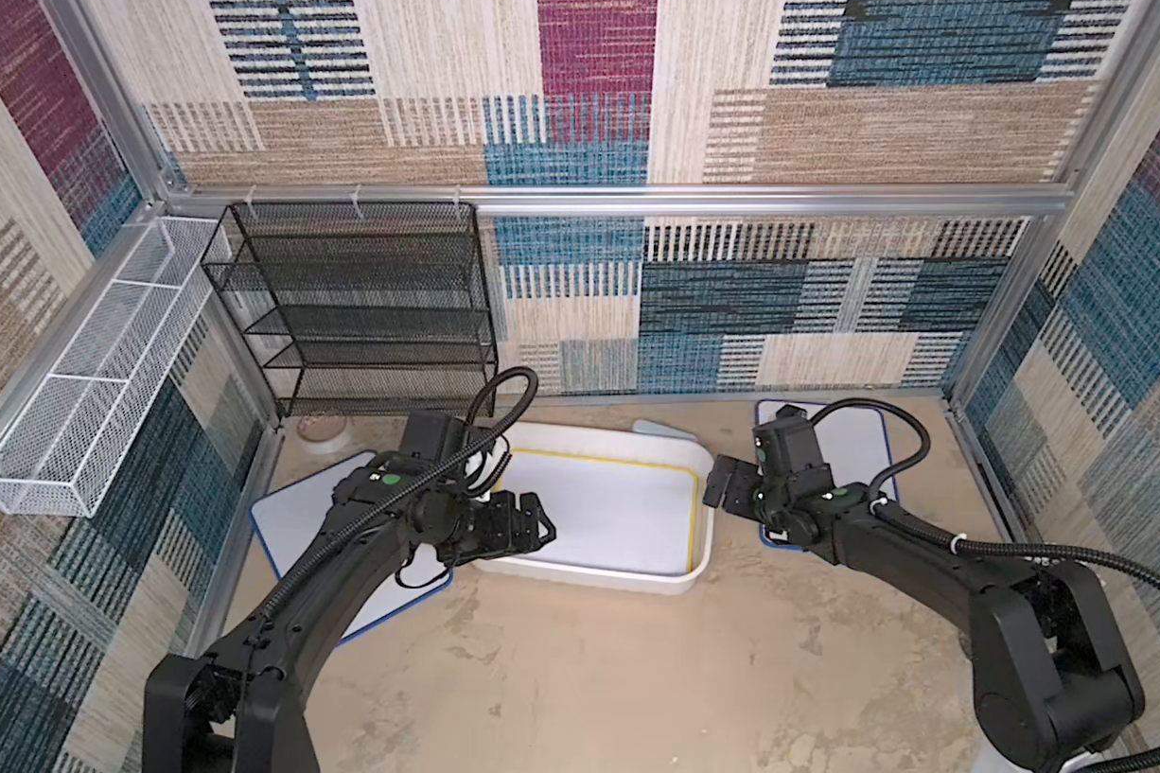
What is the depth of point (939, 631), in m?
0.962
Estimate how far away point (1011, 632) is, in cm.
48.8
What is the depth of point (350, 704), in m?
0.926
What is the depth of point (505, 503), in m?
0.766
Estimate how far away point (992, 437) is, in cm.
118.9
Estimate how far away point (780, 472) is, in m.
0.767
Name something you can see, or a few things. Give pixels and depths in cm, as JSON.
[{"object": "tape roll", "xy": [324, 433], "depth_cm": 118.5}]
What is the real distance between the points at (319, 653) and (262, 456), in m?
0.831
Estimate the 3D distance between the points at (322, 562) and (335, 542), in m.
0.026
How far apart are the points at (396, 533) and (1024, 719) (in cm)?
48.1
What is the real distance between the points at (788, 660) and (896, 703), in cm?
14.1
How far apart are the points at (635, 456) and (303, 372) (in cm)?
55.4
